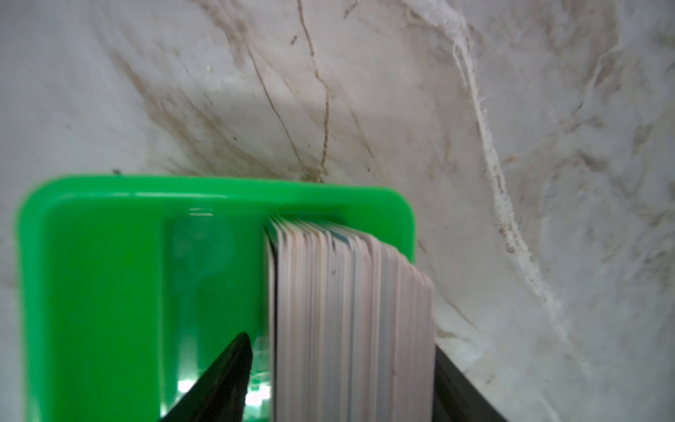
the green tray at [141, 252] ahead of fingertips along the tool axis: 1 cm
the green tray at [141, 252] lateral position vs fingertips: 7 cm left
